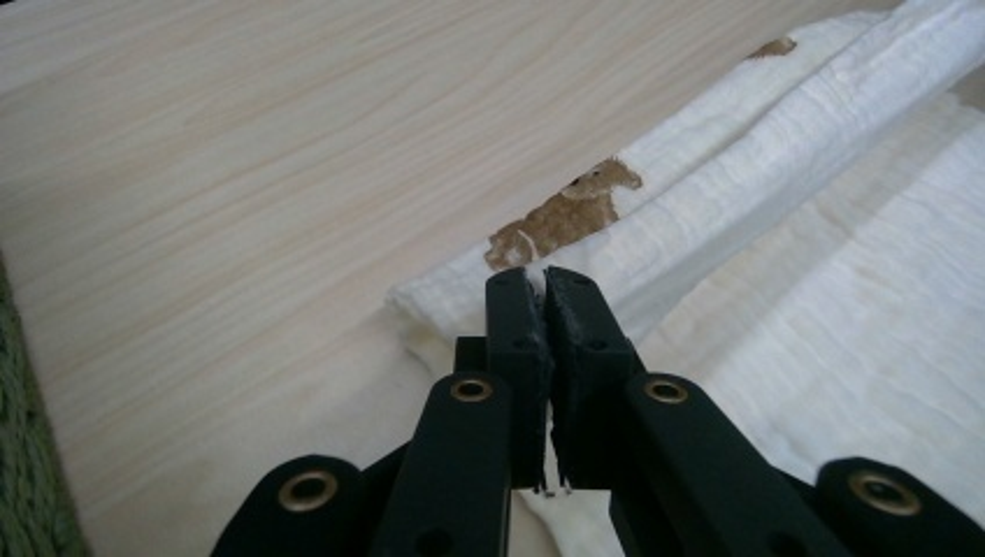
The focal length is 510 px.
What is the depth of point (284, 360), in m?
0.18
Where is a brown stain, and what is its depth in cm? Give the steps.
Pixel: (577, 214)
Edge pixels: (492, 269), (635, 173)
Apparent size = sqrt((635 - 492)**2 + (269 - 173)**2) = 172 px
True size ~ 6.3 cm
Distance = focal length * true size / apparent size = 510 * 6.3 / 172 = 18.7 cm
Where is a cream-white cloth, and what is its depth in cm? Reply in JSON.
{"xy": [825, 328], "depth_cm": 18.0}
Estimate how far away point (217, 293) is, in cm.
19.4
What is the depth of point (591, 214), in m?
0.17
